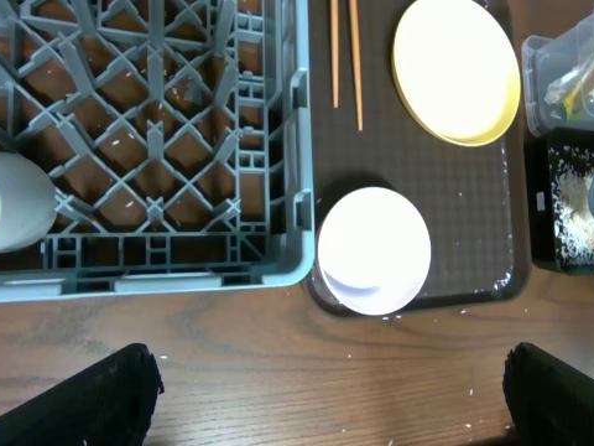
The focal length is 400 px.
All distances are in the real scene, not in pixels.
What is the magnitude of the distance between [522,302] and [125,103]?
49.7 centimetres

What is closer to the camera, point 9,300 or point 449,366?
point 9,300

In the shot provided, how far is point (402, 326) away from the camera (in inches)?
17.00

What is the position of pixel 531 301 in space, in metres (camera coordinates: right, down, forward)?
(0.301, 0.101, 0.492)

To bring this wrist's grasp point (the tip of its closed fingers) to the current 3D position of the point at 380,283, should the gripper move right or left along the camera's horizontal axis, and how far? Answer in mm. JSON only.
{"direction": "right", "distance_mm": 80}

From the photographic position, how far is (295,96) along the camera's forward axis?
12.67 inches

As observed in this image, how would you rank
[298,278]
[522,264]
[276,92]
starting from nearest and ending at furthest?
[298,278] → [276,92] → [522,264]

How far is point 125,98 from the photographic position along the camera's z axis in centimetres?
36.0

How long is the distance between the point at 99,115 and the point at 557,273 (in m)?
0.560

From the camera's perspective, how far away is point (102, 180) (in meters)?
0.344

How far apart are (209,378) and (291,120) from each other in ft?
0.783

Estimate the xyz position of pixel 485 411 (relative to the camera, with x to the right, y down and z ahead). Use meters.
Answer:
(0.224, 0.224, 0.458)

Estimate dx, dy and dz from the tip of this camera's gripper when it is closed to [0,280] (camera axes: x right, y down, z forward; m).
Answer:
(-0.196, 0.003, 0.175)

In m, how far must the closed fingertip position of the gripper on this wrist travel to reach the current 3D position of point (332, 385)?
0.336

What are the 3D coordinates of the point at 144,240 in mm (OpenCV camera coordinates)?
(-127, 15, 347)

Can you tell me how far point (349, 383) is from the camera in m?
0.409

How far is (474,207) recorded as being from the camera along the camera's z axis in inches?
18.51

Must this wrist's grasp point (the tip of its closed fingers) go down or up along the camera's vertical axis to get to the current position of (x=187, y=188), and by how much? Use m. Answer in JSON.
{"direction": "up", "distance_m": 0.063}

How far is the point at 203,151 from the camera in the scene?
0.371 m

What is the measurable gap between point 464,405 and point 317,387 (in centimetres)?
18.7

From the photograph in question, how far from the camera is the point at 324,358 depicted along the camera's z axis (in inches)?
15.85

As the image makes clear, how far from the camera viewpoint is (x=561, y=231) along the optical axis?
0.475 meters

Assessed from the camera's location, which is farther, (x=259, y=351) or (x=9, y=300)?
(x=259, y=351)

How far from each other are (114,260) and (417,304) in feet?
1.000

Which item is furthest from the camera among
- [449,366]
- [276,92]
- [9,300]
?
[449,366]

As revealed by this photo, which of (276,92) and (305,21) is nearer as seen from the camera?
(305,21)

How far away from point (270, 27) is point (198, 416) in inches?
14.21
